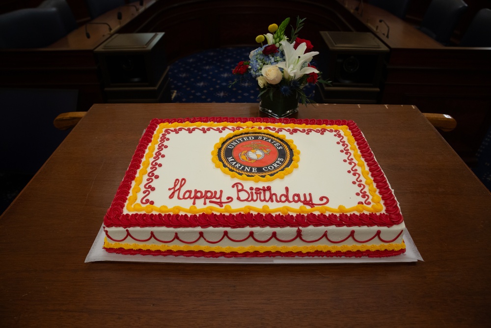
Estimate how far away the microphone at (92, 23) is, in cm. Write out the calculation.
Opposite edges: (85, 33), (110, 25)
Physical size across the view ≈ 22.1 cm
Apparent size = √((110 − 85)² + (33 − 25)²) = 26 px
Focal length ≈ 320 px
Depth = focal length × physical size ÷ apparent size = 320 × 22.1 ÷ 26 = 272.0 cm
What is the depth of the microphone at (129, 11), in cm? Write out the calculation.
Opposite edges: (116, 16), (143, 7)
Physical size across the view ≈ 26.0 cm
Apparent size = √((143 − 116)² + (16 − 7)²) = 28 px
Depth = focal length × physical size ÷ apparent size = 320 × 26.0 ÷ 28 = 297.1 cm
